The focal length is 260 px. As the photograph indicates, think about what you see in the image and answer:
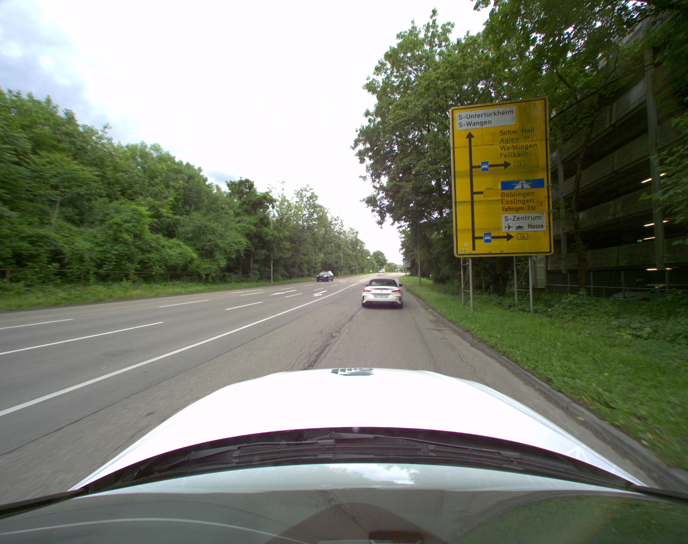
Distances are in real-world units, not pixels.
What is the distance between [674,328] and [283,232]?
31.8m

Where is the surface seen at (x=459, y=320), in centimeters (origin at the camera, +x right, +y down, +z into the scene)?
(311, 140, 727)

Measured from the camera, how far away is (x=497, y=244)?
9207 millimetres

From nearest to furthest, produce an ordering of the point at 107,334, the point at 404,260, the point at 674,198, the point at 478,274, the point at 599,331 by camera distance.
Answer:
the point at 674,198, the point at 599,331, the point at 107,334, the point at 478,274, the point at 404,260

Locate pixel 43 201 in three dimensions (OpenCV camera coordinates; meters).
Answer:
(-16.69, -3.71, 14.05)

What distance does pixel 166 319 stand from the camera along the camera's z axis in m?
8.30

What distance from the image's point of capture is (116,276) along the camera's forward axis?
49.6 ft

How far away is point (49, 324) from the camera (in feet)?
24.1

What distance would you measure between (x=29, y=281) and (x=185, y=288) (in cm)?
765

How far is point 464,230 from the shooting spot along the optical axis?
9371 mm

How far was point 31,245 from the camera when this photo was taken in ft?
37.7

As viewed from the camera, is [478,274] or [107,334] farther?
[478,274]

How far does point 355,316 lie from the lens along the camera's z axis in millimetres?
9274

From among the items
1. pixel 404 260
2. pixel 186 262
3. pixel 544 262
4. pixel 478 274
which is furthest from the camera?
pixel 404 260

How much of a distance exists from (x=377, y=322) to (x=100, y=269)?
53.6 ft

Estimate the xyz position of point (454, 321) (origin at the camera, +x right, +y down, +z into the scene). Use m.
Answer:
(3.08, 1.48, 7.52)

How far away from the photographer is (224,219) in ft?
91.4

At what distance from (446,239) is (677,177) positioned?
13.3 meters

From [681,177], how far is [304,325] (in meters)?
8.47

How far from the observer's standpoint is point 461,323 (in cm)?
670

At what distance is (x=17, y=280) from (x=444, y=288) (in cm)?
2145

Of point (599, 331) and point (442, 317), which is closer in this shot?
point (599, 331)
